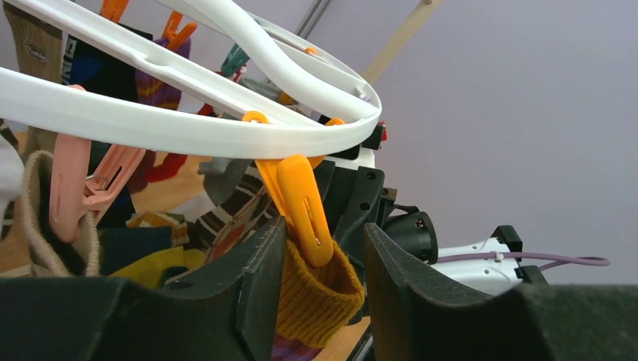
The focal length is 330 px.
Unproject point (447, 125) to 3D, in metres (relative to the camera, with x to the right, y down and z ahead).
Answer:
(0.294, -0.141, 0.778)

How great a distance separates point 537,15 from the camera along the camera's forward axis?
0.62 metres

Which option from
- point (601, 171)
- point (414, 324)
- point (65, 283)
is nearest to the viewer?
point (65, 283)

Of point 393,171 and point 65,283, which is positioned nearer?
point 65,283

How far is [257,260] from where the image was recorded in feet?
0.30

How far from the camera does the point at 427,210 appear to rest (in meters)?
0.86

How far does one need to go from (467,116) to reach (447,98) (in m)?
0.06

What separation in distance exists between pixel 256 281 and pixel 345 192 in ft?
0.54

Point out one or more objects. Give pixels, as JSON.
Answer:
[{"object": "hanger", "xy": [188, 128]}, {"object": "clip", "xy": [301, 203]}]

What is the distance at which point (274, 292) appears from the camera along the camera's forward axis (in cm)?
11.5

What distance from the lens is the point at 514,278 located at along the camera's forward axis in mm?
375

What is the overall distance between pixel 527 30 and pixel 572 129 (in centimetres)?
21.8

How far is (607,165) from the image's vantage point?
2.038 feet

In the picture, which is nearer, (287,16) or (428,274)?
(428,274)

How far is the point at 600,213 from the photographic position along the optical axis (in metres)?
0.65

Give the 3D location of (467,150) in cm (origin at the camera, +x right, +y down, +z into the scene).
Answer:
(33.9, -7.8, 76.8)

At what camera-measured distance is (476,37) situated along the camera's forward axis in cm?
69.2

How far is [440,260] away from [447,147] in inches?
18.46
